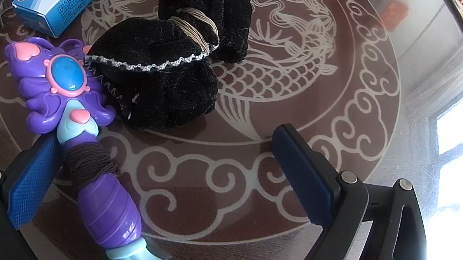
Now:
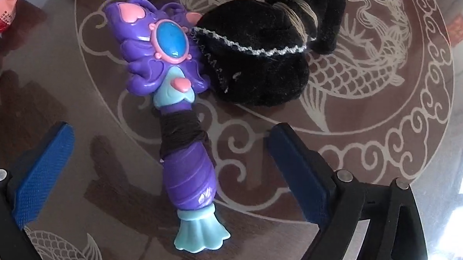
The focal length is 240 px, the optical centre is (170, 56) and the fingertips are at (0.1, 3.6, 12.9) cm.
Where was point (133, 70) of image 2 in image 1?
[31, 107]
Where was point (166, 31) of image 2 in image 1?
[62, 65]
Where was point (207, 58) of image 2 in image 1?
[107, 87]
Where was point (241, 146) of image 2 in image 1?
[163, 174]
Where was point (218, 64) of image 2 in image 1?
[118, 91]
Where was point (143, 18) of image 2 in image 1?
[38, 55]
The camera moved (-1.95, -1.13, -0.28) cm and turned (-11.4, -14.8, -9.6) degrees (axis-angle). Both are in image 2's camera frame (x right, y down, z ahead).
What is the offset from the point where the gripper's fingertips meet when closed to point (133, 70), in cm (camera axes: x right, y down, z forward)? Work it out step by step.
Match in image 1: (31, 107)
Lens distortion: too large to triangulate
Depth by eye ≈ 10.5 cm
Right of the camera = (x - centre x) × depth / focal length = (133 - 170) × 10.5 / 240 = -1.6 cm
Down from the camera = (y - centre y) × depth / focal length = (70 - 56) × 10.5 / 240 = 0.6 cm
Offset = (right, down, depth) - fingertips = (-1.6, 0.6, 10.5) - (0.1, 3.6, 12.9) = (-1.7, -3.0, -2.4) cm
Would closing now pinch that exact spot? no
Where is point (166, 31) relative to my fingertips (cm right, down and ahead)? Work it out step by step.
Match in image 1: (62, 65)
Lens distortion: too large to triangulate
Depth by eye ≈ 11.3 cm
Right of the camera = (x - centre x) × depth / focal length = (166 - 170) × 11.3 / 240 = -0.2 cm
Down from the camera = (y - centre y) × depth / focal length = (31 - 56) × 11.3 / 240 = -1.2 cm
Offset = (right, down, depth) - fingertips = (-0.2, -1.2, 11.3) - (0.1, 3.6, 12.9) = (-0.3, -4.8, -1.6) cm
Would closing now pinch that exact spot? no
